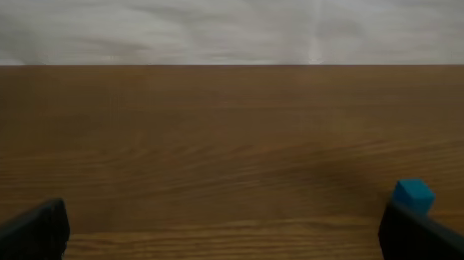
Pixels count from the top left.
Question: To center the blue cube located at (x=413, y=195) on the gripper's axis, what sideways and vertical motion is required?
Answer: right 17.9 centimetres, then down 15.1 centimetres

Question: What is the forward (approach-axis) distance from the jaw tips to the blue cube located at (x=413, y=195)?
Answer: 18.5 centimetres

